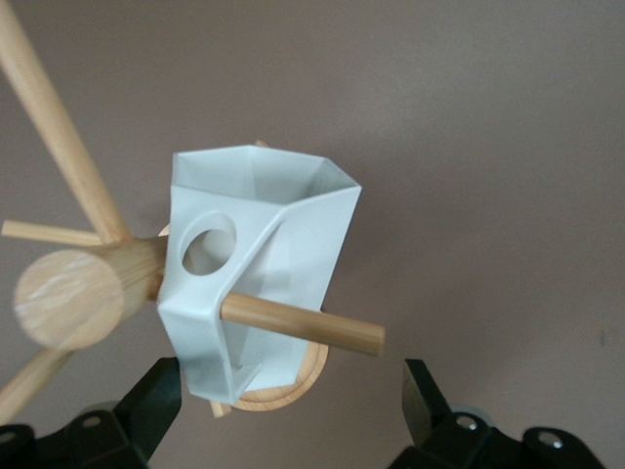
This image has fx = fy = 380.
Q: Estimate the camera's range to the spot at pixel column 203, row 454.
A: 15.0 inches
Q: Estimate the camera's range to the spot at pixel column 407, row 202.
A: 16.2 inches
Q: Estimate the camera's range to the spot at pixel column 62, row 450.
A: 3.9 inches
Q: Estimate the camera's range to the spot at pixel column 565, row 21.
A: 17.4 inches
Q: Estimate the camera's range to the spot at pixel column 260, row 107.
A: 14.9 inches
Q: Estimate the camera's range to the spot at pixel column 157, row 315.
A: 14.4 inches
